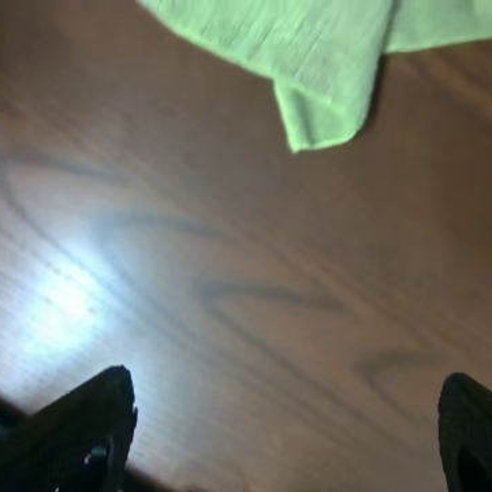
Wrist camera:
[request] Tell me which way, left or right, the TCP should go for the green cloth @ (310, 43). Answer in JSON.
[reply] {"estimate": "right"}
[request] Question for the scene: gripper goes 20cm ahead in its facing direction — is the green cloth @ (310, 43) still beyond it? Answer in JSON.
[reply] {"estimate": true}
